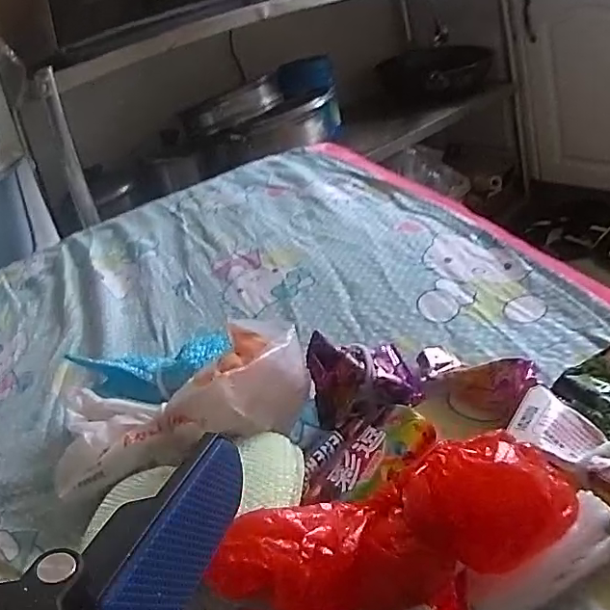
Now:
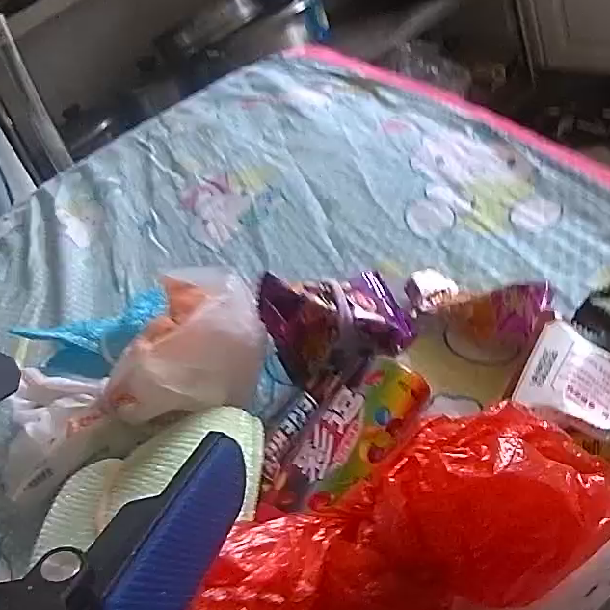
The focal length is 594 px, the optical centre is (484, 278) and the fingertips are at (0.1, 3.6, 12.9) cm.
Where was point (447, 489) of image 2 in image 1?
[461, 477]
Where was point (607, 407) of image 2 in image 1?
[573, 448]
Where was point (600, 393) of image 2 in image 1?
[569, 438]
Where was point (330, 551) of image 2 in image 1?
[369, 522]
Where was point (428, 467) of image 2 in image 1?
[447, 462]
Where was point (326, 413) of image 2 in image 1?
[354, 444]
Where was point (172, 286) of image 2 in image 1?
[238, 333]
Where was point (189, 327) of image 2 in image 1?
[256, 364]
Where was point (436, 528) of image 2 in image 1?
[450, 507]
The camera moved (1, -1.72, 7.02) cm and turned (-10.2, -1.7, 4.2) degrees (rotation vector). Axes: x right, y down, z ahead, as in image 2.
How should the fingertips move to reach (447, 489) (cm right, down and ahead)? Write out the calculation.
Match in image 1: (461, 477)
Lens distortion: small
Without the rotation = (461, 477) rotated by (10.2, 1.7, -4.2) degrees = (489, 365)
Disparity in y = 365 - 489 = -124 px
Pixels from centre = 365 - 278 = 87 px
Depth = (focal length * move down - pixels from centre * move ahead) / disparity = (594 * (-1.72) - 87 * 7.02) / (-124) = (-1021.68 - 610.74) / (-124) = -1632.42 / (-124) = 13.2 cm
Right of the camera ≈ -0.8 cm
Down from the camera ≈ 4.9 cm
Offset = (right, down, depth) - fingertips = (-0.8, 4.9, 13.2) - (0.1, 3.6, 12.9) = (-0.9, 1.3, 0.3) cm
Between the fingers? maybe
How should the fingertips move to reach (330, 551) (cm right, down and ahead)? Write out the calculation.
Match in image 1: (369, 522)
Lens distortion: noticeable, but triangulation still works here
Without the rotation = (369, 522) rotated by (10.2, 1.7, -4.2) degrees = (406, 411)
Disparity in y = 411 - 551 = -140 px
Pixels from centre = 411 - 278 = 133 px
Depth = (focal length * move down - pixels from centre * move ahead) / disparity = (594 * (-1.72) - 133 * 7.02) / (-140) = (-1021.68 - 933.66) / (-140) = -1955.34 / (-140) = 14.0 cm
Right of the camera ≈ -4.0 cm
Down from the camera ≈ 7.2 cm
Offset = (right, down, depth) - fingertips = (-4.0, 7.2, 14.0) - (0.1, 3.6, 12.9) = (-4.1, 3.6, 1.1) cm
Between the fingers? no
